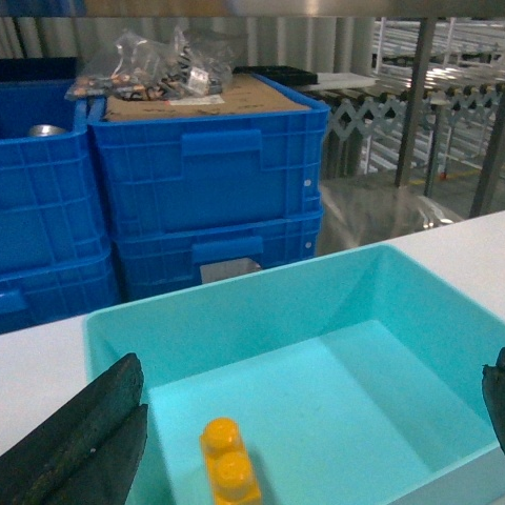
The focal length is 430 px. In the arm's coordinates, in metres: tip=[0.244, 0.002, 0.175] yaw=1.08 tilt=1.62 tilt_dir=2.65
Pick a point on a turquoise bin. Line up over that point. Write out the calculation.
Turquoise bin: pixel (251, 305)
Spot straight below the gripper: below the image
Offset right in the image: about -0.039 m
Offset up in the image: about 0.275 m
Image right, in the arm's axes = (cos(yaw), sin(yaw)) = (cos(1.08), sin(1.08)) = (0.471, 0.882)
Image up, in the arm's axes = (-sin(yaw), cos(yaw)) = (-0.882, 0.471)
Move = offset right * image right + offset up * image up = -0.039 * (0.471, 0.882) + 0.275 * (-0.882, 0.471) = (-0.261, 0.095) m
Goal = tip + move = (0.244, 0.002) + (-0.261, 0.095) = (-0.017, 0.097) m
Distance to move = sqrt((-0.261)^2 + 0.095^2) = 0.278 m
Already lined up (within 0.02 m)? 0.278 >= 0.02, so no
